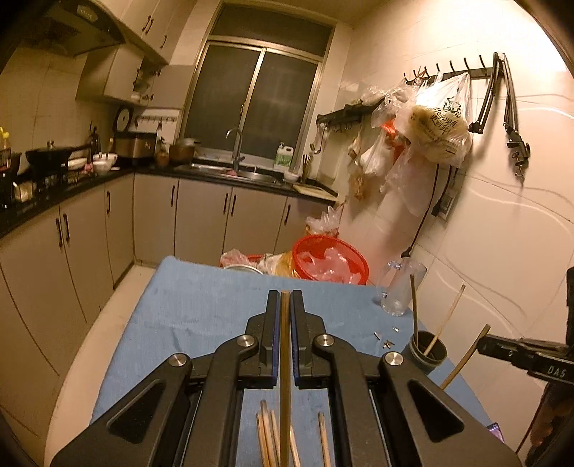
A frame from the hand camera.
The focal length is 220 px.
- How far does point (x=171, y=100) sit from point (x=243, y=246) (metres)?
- About 1.437m
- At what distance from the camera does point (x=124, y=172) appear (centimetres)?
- About 104.2cm
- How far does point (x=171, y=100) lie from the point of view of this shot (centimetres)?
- About 144.5cm
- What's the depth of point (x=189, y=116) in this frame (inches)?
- About 64.2in
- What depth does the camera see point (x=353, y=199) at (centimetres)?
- About 125.5cm
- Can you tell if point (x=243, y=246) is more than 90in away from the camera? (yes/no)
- No
